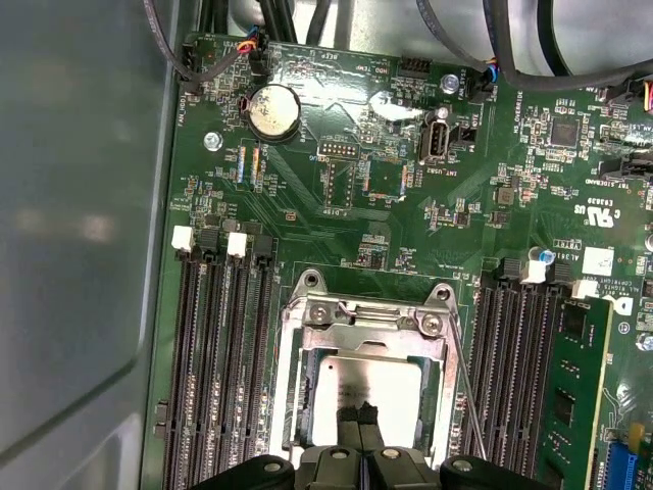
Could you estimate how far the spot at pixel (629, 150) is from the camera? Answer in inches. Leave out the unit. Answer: 6.8
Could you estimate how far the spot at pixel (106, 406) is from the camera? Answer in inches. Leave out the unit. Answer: 5.4
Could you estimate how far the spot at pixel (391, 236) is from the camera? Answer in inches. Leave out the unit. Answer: 6.7
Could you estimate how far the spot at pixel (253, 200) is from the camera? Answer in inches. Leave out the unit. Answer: 6.6
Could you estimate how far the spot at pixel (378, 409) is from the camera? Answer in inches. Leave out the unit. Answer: 5.9
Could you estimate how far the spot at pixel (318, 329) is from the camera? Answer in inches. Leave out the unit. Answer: 6.4
